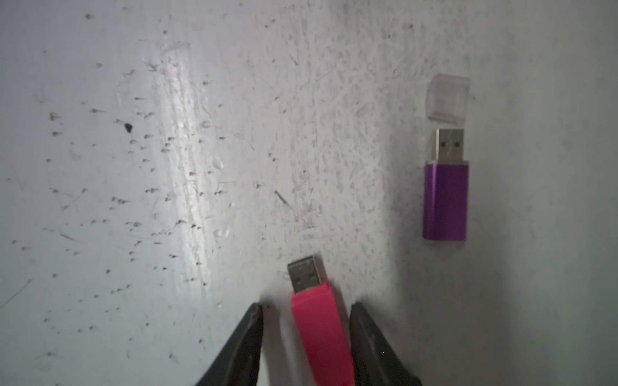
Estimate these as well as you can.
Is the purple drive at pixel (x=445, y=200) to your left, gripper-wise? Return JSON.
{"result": false}
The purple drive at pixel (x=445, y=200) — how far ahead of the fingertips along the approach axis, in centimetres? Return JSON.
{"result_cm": 1.9}
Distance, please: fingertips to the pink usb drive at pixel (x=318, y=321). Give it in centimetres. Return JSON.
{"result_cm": 0.6}
